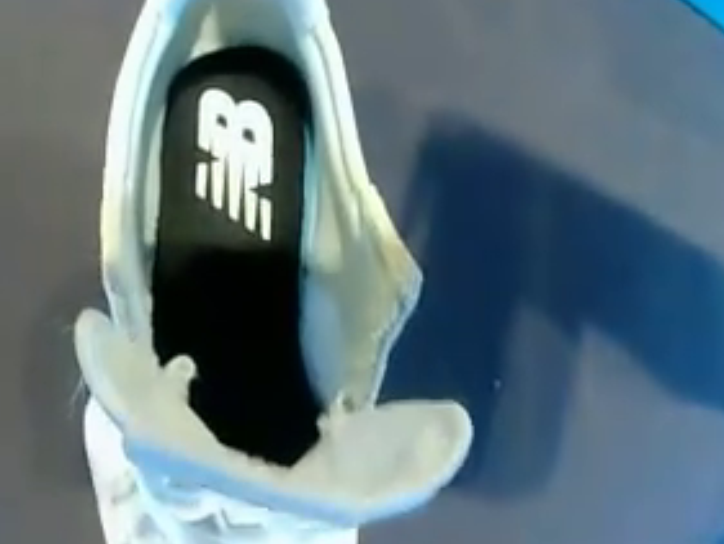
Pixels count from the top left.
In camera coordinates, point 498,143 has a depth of 28.6 cm.
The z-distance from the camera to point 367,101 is 26.4 cm.
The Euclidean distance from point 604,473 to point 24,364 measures 32.0 cm.
